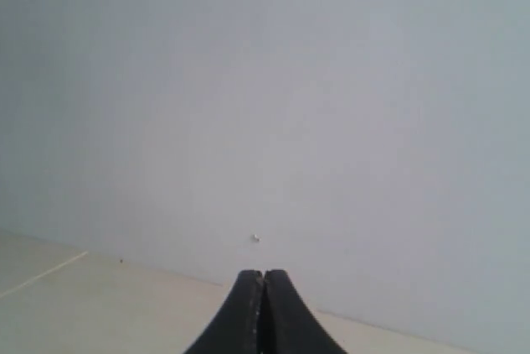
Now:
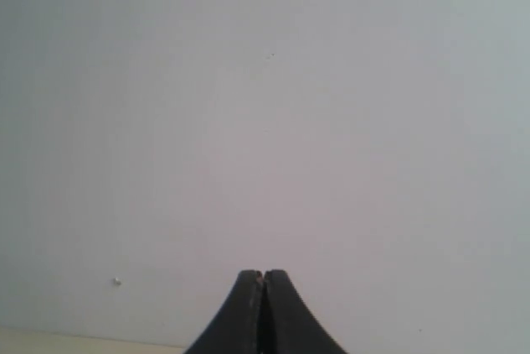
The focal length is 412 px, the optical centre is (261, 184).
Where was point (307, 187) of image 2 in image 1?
[478, 149]
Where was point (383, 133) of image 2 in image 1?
out of view
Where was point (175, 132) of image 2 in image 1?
[316, 86]
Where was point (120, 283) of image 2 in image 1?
[258, 240]
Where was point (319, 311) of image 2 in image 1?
[481, 294]
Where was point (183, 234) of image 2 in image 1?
[323, 197]
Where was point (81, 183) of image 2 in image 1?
[222, 140]
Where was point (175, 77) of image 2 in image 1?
[318, 22]
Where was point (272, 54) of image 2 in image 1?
out of view
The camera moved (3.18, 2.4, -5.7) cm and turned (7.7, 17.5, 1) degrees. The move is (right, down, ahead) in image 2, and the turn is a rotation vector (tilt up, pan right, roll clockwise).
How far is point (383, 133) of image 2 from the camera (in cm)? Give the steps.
In image 1: out of view, so can't triangulate
Estimated depth ≈ 61.4 cm
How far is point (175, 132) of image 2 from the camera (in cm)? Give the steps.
In image 1: (316, 86)
Lens distortion: small
Corrected for the turn = (316, 86) rotated by (-7.7, -17.5, -1) degrees = (188, 143)
Parallax in x = 188 - 175 = 13 px
Pixels from centre = 188 - 261 = -73 px
Depth = (focal length * move right - pixels from centre * move ahead) / parallax = (412 * 3.18 - (-73) * (-5.7)) / 13 = (1310.16 - 416.1) / 13 = 894.06 / 13 = 68.8 cm
